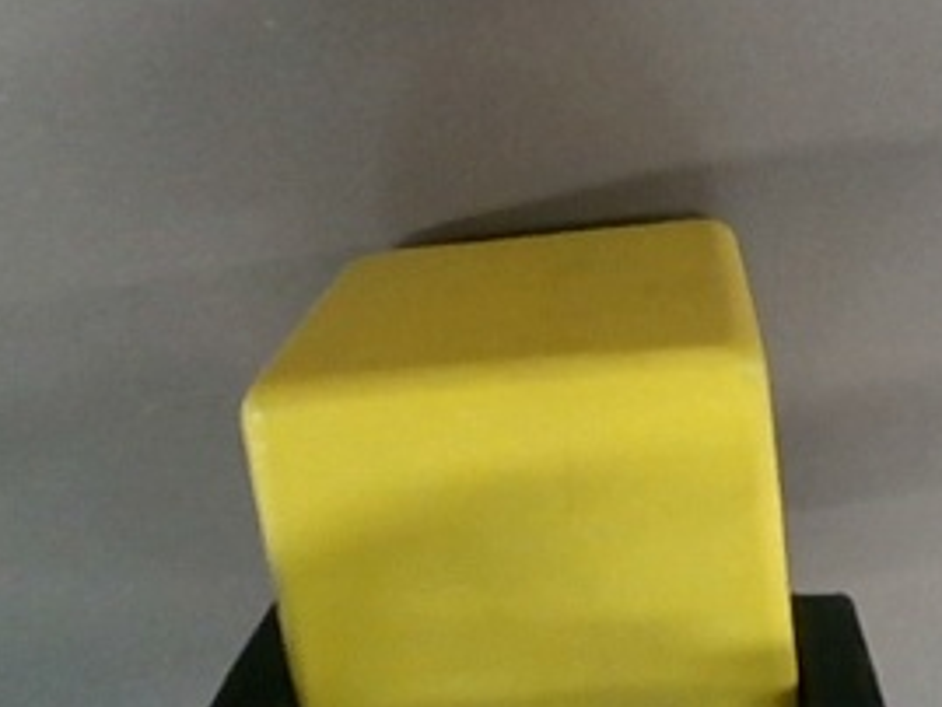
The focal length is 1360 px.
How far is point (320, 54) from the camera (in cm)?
16.3
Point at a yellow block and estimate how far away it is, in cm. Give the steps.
Position in the image: (509, 439)
Edges: (275, 560), (780, 507)
Apparent span = √((780 - 275)² + (560 - 507)²) = 508 px
Actual span ≈ 4.6 cm
Distance = focal length × actual span / apparent span = 1360 × 4.6 / 508 = 12.3 cm
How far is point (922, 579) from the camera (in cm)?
19.4
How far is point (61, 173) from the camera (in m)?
0.168
